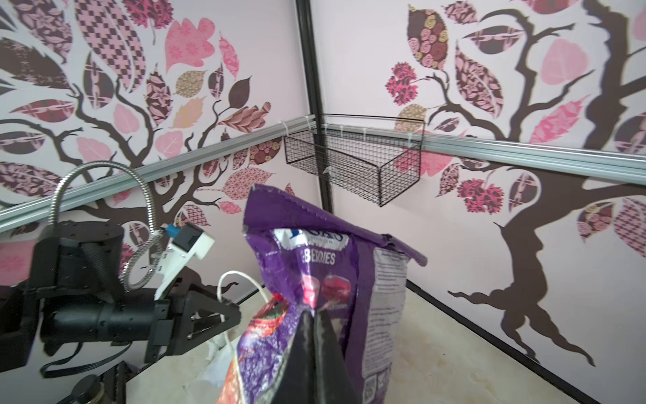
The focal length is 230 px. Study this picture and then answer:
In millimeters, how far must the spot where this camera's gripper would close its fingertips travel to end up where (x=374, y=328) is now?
39

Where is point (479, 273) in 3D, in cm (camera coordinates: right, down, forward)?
(40.2, 18.0, 55.2)

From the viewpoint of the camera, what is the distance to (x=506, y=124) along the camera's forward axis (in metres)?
0.41

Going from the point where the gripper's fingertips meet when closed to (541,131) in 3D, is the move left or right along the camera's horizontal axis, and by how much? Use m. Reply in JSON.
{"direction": "right", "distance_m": 0.376}

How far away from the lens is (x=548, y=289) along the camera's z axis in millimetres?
456

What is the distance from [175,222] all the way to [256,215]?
2.055 feet

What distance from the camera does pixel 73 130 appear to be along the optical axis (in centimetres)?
44.5

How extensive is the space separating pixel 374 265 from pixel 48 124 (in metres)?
0.63

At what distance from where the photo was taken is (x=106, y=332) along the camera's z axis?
0.26 metres

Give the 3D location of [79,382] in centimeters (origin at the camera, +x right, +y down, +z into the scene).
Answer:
(-48.8, 36.5, 47.1)

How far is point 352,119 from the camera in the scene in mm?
678

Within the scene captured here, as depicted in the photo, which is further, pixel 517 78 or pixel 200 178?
pixel 200 178

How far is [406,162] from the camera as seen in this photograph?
58.7 cm

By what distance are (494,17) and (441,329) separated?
0.62 metres

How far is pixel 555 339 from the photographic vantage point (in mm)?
472

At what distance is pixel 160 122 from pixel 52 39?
194 mm

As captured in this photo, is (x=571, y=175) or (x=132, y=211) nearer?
(x=571, y=175)

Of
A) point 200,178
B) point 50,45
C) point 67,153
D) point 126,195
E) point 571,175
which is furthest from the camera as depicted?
point 200,178

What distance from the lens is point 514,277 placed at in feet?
1.63

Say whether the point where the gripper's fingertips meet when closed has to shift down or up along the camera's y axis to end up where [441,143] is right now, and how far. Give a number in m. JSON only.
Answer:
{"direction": "up", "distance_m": 0.151}

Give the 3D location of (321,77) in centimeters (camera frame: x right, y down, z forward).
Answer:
(2.2, -34.3, 71.4)

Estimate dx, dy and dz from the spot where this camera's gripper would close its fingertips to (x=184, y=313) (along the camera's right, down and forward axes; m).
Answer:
(-0.165, 0.089, 0.189)

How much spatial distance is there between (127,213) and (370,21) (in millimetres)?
711

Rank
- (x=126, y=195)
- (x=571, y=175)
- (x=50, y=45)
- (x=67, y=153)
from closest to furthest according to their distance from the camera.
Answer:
(x=571, y=175) < (x=50, y=45) < (x=67, y=153) < (x=126, y=195)

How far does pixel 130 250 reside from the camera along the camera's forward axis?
561mm

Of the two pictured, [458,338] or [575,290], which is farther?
[458,338]

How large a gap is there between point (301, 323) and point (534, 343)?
2.297ft
